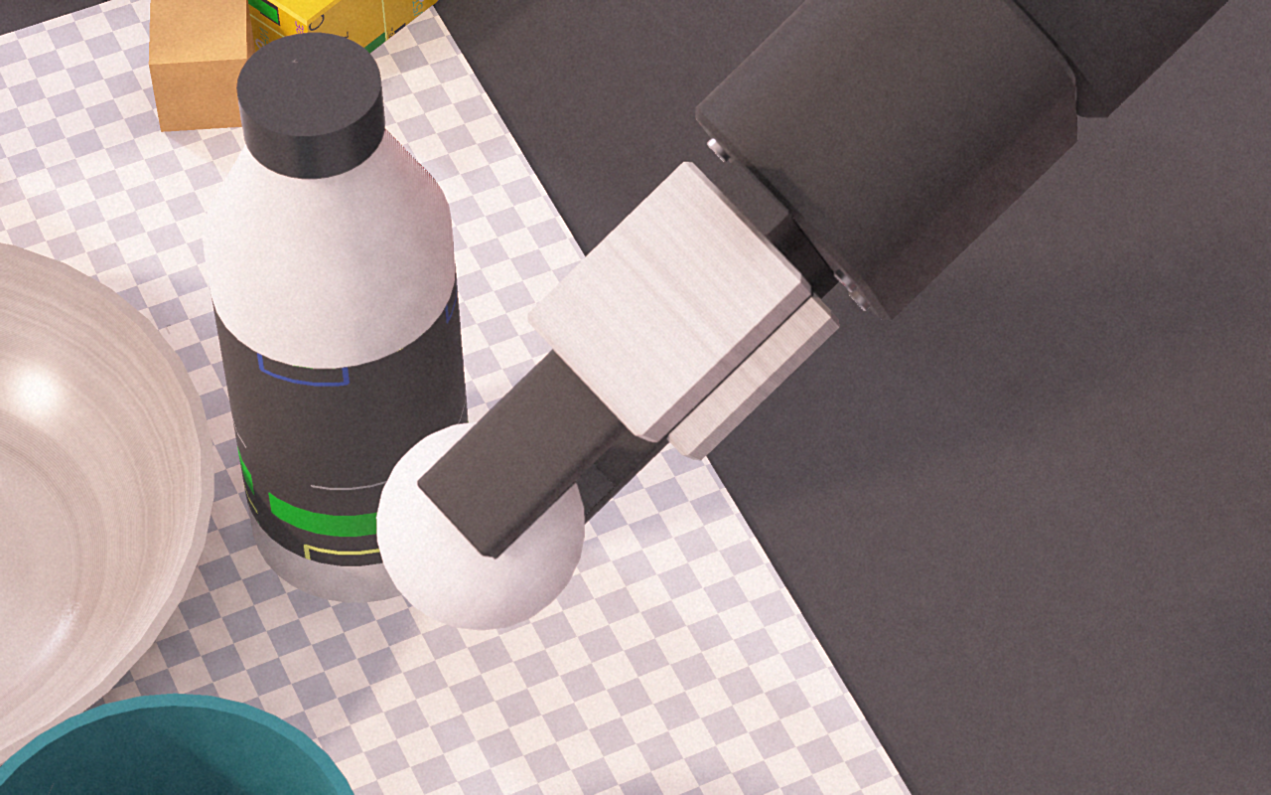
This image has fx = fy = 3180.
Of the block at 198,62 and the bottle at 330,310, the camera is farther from the block.
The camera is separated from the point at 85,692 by 712 mm.
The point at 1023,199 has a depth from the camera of 840 mm.
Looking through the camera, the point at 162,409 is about 760 mm away.
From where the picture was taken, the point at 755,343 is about 579 mm away.
